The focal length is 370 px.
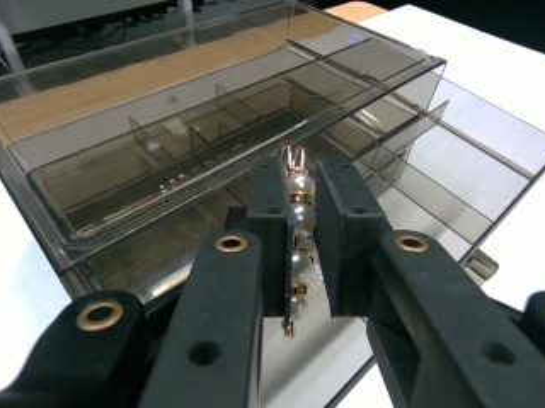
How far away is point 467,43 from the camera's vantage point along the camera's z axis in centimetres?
52.5

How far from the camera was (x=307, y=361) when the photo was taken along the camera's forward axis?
0.651 feet

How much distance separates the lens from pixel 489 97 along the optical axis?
41.5cm

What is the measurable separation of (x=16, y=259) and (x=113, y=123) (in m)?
0.106

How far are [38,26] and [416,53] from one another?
1773 millimetres

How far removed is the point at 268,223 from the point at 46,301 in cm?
19.0

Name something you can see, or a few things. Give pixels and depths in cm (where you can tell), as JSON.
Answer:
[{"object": "open drawer", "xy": [458, 160], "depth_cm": 23.1}, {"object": "pearl pin", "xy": [300, 223]}]

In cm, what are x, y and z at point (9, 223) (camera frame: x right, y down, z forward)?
(-18.0, 1.3, 25.0)

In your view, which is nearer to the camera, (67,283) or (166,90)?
(67,283)

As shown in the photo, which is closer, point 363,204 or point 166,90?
point 363,204

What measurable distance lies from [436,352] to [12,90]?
0.218 metres

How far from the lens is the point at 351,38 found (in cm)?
25.5

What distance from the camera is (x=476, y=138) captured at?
0.220 metres

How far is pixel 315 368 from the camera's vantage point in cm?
19.6

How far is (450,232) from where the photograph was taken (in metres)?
0.269

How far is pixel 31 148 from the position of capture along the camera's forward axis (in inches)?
7.78

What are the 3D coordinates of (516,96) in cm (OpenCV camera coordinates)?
(28.3, -12.5, 42.2)

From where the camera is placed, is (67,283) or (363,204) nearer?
(363,204)
